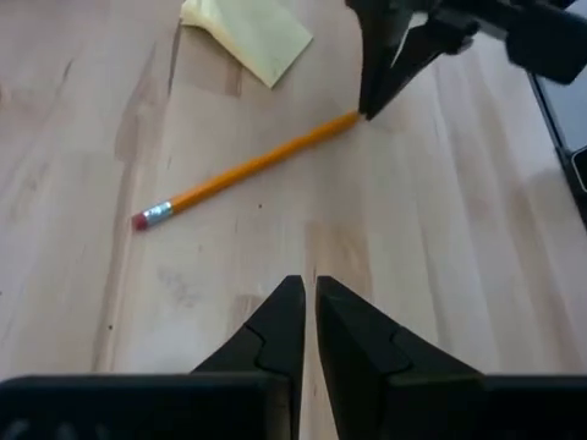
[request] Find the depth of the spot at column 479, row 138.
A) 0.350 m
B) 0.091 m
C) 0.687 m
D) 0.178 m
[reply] A) 0.350 m
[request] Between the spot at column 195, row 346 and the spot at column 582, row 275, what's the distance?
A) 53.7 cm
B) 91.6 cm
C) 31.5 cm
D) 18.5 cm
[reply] C) 31.5 cm
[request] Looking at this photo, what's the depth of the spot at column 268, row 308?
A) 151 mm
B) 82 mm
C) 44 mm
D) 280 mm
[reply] B) 82 mm
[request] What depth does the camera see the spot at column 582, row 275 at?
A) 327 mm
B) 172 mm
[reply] A) 327 mm
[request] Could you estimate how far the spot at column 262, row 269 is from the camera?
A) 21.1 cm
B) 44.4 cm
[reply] A) 21.1 cm
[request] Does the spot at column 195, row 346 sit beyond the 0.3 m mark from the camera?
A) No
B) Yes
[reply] A) No
